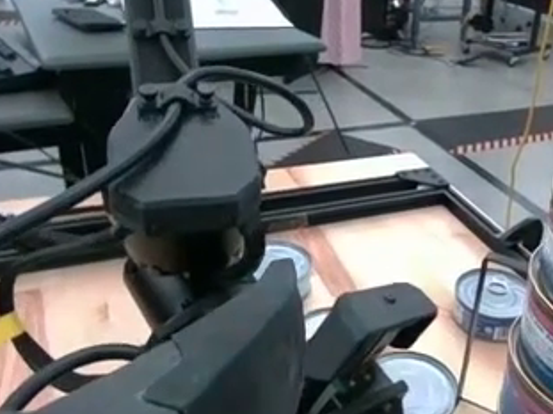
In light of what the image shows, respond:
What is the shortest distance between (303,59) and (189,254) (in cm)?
87.1

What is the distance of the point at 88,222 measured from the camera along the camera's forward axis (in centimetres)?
75.9

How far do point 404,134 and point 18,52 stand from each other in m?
2.56

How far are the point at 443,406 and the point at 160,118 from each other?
32.8cm

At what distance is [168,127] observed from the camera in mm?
262

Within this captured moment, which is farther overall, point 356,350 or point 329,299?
point 329,299

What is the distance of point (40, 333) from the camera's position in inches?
23.97

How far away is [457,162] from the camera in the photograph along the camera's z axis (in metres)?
2.98

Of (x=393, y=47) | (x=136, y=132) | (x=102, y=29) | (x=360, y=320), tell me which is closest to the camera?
(x=360, y=320)

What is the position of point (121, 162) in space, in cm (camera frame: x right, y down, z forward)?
(-6.0, -1.8, 25.1)

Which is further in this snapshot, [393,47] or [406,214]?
[393,47]

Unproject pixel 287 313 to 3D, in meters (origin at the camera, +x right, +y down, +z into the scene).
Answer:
(0.002, 0.017, 0.095)

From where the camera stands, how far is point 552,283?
224 mm

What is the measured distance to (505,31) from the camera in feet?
16.55

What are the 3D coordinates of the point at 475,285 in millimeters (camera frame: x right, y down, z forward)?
(214, 85, 594)

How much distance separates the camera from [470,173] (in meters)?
2.87

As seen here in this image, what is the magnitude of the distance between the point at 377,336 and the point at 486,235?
0.55 metres

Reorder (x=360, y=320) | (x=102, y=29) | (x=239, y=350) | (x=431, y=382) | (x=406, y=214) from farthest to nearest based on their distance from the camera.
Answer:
1. (x=102, y=29)
2. (x=406, y=214)
3. (x=431, y=382)
4. (x=360, y=320)
5. (x=239, y=350)

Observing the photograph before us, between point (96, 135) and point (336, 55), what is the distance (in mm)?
3455

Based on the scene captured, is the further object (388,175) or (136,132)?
(388,175)

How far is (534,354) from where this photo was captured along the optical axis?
23.9 centimetres

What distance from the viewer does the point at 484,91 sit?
4.07 meters

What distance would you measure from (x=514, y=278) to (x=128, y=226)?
0.48 metres
